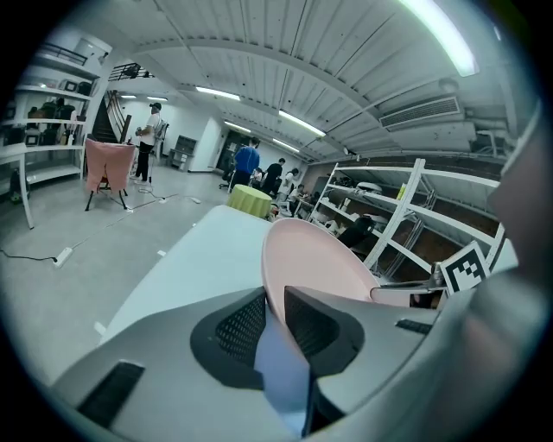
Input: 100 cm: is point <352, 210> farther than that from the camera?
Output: Yes
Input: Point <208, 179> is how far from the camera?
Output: Roughly 477 cm
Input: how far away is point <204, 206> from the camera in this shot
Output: Roughly 249 cm
